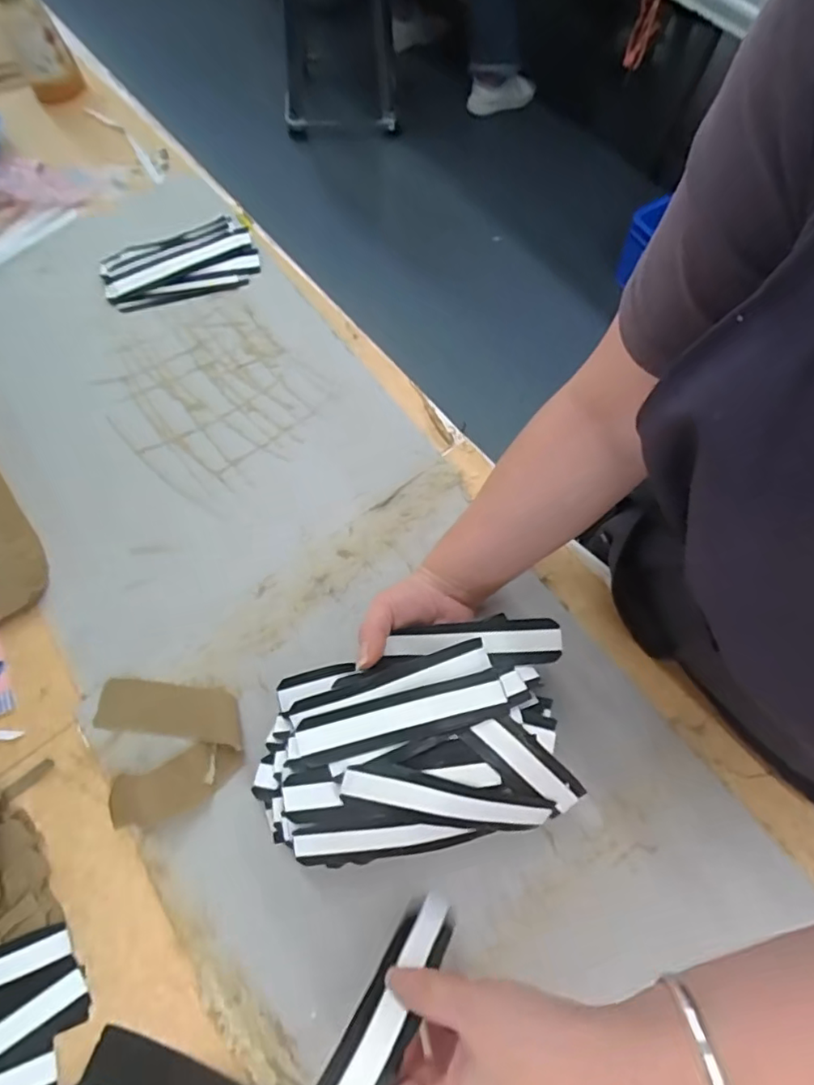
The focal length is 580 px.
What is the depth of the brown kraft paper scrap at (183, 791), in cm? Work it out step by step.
Opposite edges: (110, 812), (242, 756)
Physical size ≈ 10.4 cm
Size in pixels = √((242 - 110)² + (812 - 756)²) = 143 px
Distance from the camera = focal length · physical size / size in pixels = 580 · 10.4 / 143 = 42.2 cm
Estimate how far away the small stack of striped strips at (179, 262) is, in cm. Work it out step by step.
Opposite edges: (103, 288), (252, 241)
Physical size ≈ 17.1 cm
Size in pixels = √((252 - 103)² + (288 - 241)²) = 156 px
Distance from the camera = focal length · physical size / size in pixels = 580 · 17.1 / 156 = 63.6 cm
